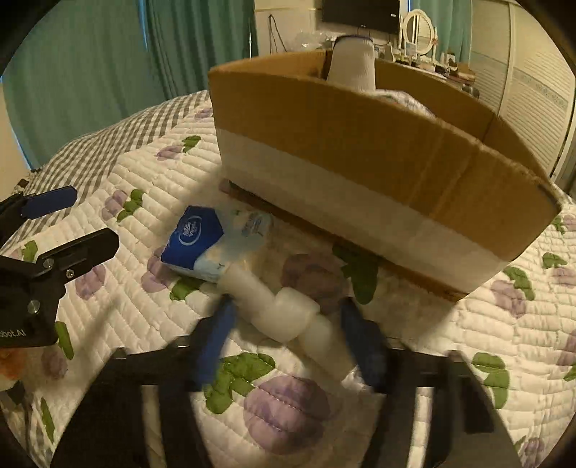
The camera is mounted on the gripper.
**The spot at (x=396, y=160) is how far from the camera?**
Approx. 3.2 inches

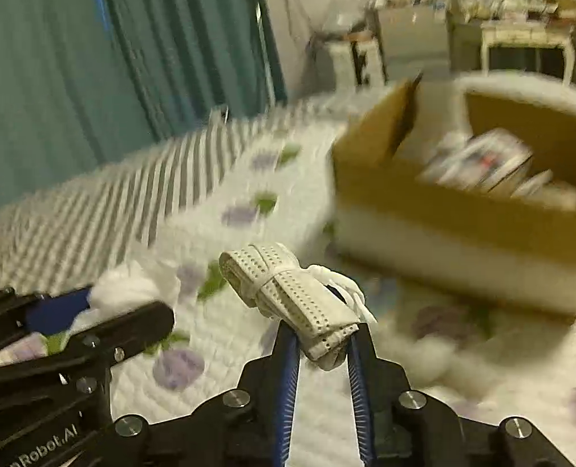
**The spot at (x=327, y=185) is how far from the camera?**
Approx. 15.3 inches

